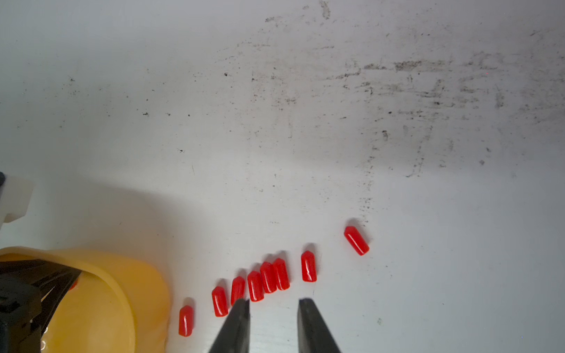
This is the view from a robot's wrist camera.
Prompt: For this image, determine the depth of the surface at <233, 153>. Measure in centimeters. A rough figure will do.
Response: Its depth is about 23 cm.

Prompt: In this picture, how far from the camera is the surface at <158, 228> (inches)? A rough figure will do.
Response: About 9 in from the camera.

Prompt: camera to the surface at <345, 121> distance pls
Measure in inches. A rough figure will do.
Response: It's 9 in away.

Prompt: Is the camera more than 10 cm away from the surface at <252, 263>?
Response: yes

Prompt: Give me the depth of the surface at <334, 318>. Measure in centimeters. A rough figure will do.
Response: It's roughly 20 cm from the lens.

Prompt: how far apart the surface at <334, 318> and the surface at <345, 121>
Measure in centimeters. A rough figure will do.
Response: About 16 cm, straight-line.

